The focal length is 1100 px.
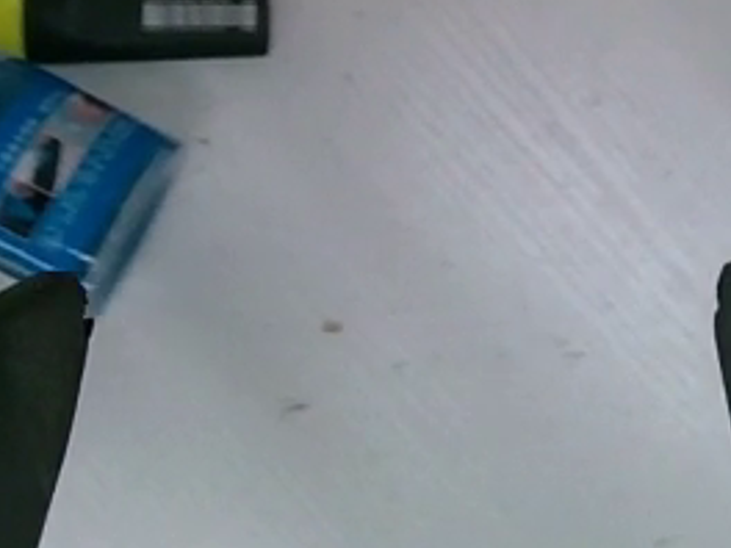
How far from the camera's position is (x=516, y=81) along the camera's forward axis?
0.346 metres

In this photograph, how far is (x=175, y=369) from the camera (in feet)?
1.138

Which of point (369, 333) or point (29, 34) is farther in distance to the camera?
point (369, 333)

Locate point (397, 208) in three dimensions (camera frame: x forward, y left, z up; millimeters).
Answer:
(347, -10, 21)

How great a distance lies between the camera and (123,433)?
34.8 cm

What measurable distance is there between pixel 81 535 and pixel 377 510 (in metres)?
0.091

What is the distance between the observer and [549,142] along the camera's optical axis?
349 mm

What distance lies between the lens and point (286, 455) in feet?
1.155

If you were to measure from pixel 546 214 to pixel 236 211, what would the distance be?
98 mm

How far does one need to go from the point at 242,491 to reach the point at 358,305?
0.221 feet

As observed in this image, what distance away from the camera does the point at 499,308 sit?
1.158 feet

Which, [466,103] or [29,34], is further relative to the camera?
[466,103]

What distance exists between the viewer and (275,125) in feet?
1.123

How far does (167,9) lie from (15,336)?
0.214m

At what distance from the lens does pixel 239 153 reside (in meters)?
0.342

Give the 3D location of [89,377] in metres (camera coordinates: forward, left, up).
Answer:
(0.345, 0.083, -0.031)

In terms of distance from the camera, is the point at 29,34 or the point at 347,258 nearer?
the point at 29,34

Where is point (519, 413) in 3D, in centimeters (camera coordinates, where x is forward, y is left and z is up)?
(35.6, -5.0, -4.4)

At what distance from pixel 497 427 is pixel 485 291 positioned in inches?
1.71

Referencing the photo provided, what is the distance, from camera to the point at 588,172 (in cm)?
35.1

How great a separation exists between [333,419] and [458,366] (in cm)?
4.2
